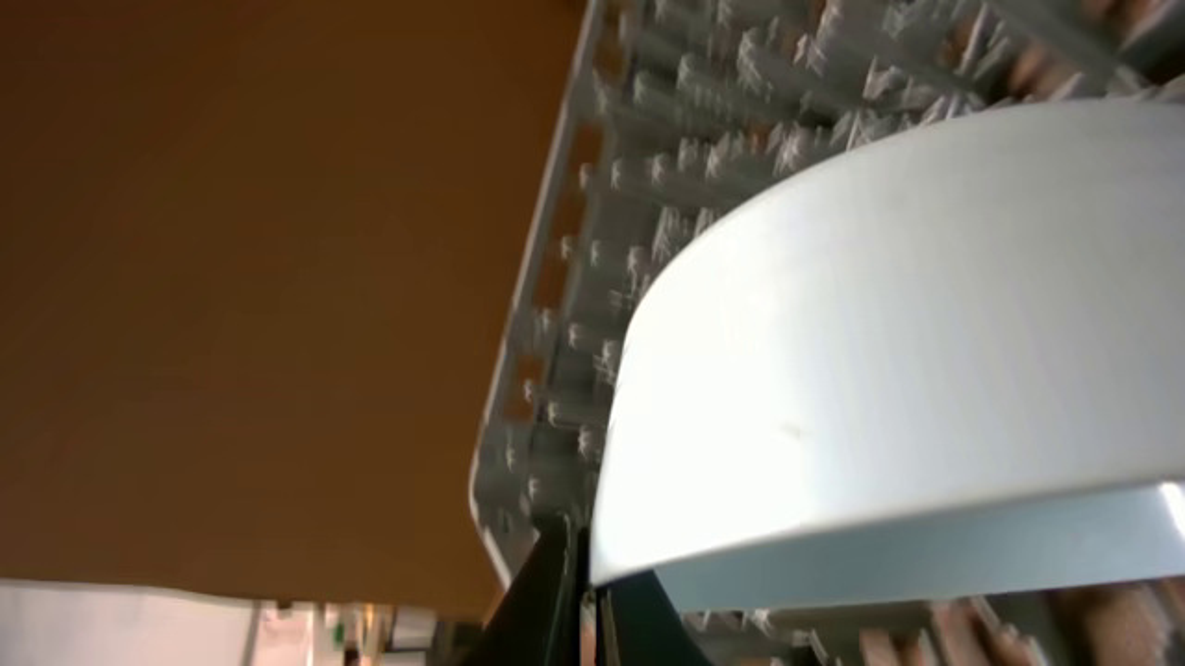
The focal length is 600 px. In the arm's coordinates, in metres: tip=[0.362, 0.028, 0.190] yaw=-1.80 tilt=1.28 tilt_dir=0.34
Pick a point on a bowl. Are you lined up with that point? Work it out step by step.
Bowl: at (889, 333)
Spot straight below the gripper: (1159, 595)
Gap right in the image ≈ 0.051 m (as if seen from straight overhead; perspective puts the point's pixel left of the landing spot)
Gap up in the image ≈ 0.018 m
Image right, in the arm's axes = (cos(yaw), sin(yaw)) = (cos(-1.80), sin(-1.80)) = (-0.227, -0.974)
Image up, in the arm's axes = (-sin(yaw), cos(yaw)) = (0.974, -0.227)
Move = gap right × image right + gap up × image up = 0.051 × (-0.227, -0.974) + 0.018 × (0.974, -0.227) = (0.006, -0.054) m
Target = tip + move = (0.362, 0.028) + (0.006, -0.054) = (0.368, -0.026) m
Distance to move = √(0.006² + (-0.054)²) = 0.054 m
Lined up (within 0.02 m)? 0.054 ≥ 0.02, so no
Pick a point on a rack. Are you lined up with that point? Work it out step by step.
Rack: at (593, 259)
Spot straight below the gripper: (1159, 595)
Gap right in the image ≈ -0.257 m
Gap up in the image ≈ 0.257 m
Image right, in the arm's axes = (cos(yaw), sin(yaw)) = (cos(-1.80), sin(-1.80)) = (-0.227, -0.974)
Image up, in the arm's axes = (-sin(yaw), cos(yaw)) = (0.974, -0.227)
Move = gap right × image right + gap up × image up = -0.257 × (-0.227, -0.974) + 0.257 × (0.974, -0.227) = (0.309, 0.192) m
Target = tip + move = (0.362, 0.028) + (0.309, 0.192) = (0.671, 0.220) m
Distance to move = √(0.309² + 0.192²) = 0.364 m
Lined up (within 0.02 m)? 0.364 ≥ 0.02, so no
